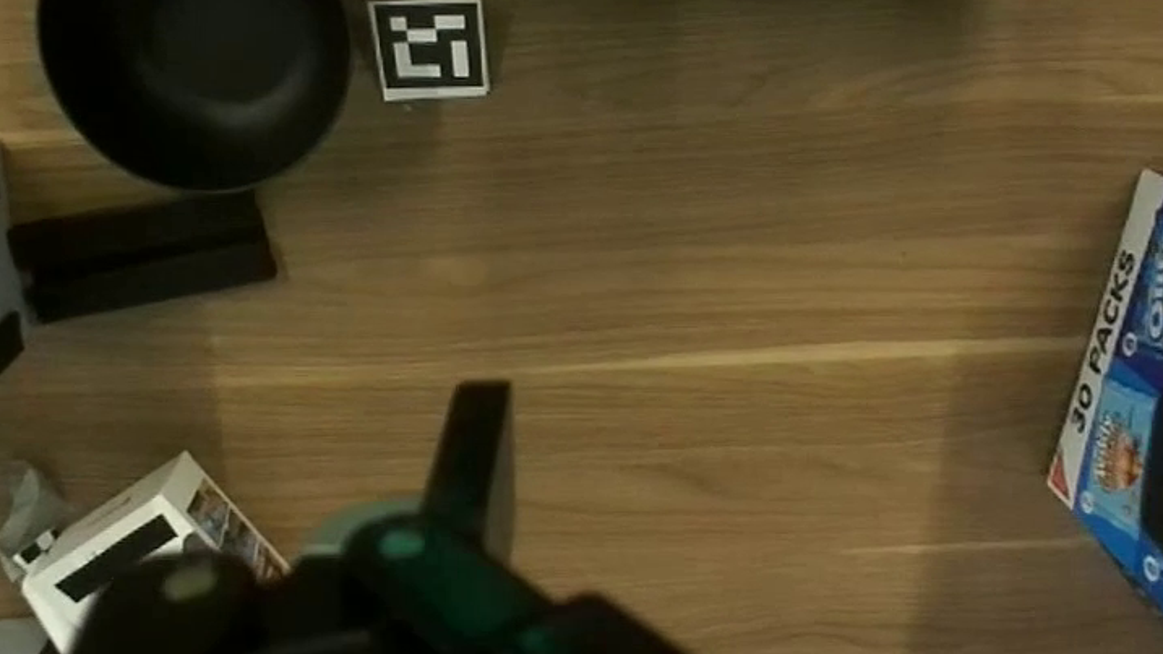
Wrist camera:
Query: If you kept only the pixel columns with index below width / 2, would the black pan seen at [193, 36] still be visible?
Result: Yes
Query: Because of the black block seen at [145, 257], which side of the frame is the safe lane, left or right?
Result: Right
